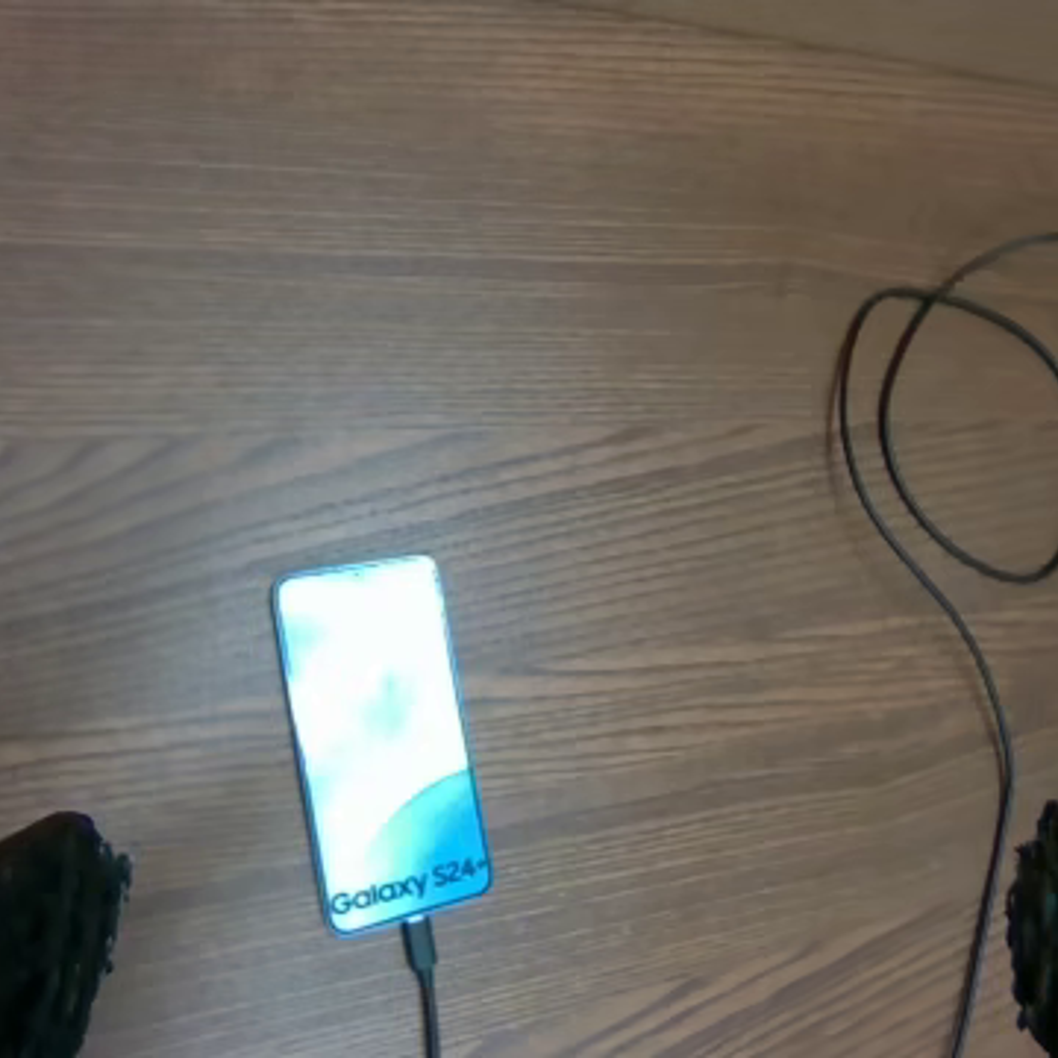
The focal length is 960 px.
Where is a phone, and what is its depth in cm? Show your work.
Position in the image: (371, 674)
Endpoints: (349, 564), (411, 914)
Span in pixels = √((411 - 349)² + (914 - 564)²) = 355 px
Physical span ≈ 15.7 cm
Distance = focal length × physical span / span in pixels = 960 × 15.7 / 355 = 42.5 cm
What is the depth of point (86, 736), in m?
0.390
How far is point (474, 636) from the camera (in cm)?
46.1
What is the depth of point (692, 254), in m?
0.554
